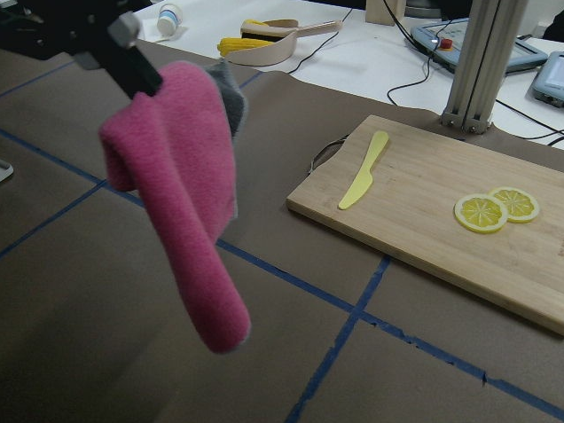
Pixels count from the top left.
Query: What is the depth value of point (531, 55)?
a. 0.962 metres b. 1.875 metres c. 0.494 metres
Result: a
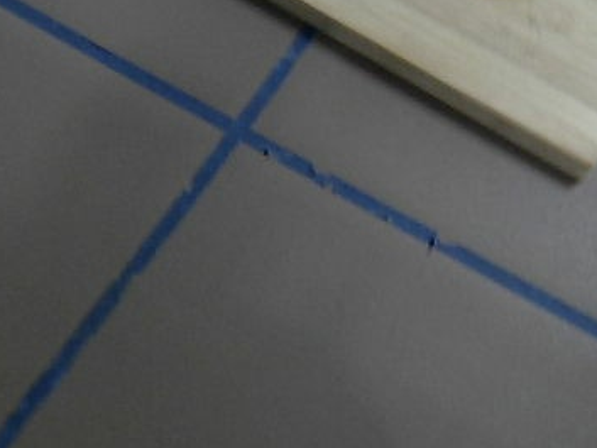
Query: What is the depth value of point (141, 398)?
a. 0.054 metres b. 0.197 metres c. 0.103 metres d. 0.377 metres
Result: d
